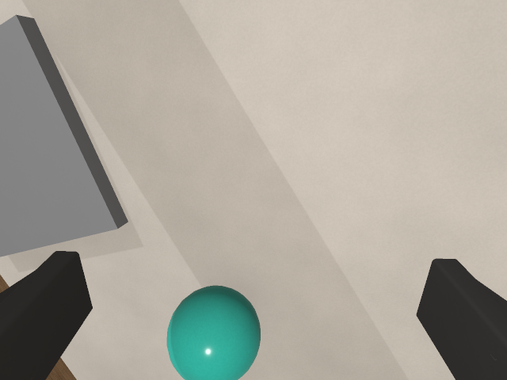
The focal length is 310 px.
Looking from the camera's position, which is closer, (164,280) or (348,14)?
(348,14)

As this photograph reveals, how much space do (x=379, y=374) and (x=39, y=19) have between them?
23.0 centimetres

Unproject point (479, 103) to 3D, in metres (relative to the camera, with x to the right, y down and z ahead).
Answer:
(0.077, -0.029, 0.104)

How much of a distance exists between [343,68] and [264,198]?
61 millimetres

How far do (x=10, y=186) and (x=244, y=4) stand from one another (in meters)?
0.15

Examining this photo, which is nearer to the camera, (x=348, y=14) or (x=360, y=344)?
(x=348, y=14)

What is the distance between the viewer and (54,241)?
0.17m

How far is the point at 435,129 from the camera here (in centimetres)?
11.0

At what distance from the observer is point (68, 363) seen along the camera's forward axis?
21.9 cm

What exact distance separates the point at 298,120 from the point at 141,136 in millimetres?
73

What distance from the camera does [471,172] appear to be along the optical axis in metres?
0.11

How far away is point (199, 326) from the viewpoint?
0.12 metres

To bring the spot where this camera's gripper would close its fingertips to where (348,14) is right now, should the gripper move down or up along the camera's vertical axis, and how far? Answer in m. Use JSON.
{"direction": "up", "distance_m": 0.087}

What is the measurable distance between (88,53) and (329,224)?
13.0 cm

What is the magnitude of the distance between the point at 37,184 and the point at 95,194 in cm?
3.5

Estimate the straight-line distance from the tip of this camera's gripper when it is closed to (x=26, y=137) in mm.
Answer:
139

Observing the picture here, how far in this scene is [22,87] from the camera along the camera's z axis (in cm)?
14.1

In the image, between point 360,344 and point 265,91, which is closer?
point 265,91

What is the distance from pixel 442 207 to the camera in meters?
0.12

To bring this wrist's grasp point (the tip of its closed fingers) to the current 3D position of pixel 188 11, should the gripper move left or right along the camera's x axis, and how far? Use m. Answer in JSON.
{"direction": "left", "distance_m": 0.025}

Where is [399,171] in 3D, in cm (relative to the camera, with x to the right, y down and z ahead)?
(5.6, -0.7, 11.8)

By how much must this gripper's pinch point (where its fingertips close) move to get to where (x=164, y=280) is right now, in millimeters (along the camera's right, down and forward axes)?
(-49, 24, 83)

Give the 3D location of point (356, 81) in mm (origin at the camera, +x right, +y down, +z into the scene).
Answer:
(38, -40, 112)

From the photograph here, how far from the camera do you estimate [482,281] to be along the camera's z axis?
0.12m

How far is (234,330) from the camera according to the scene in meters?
0.13
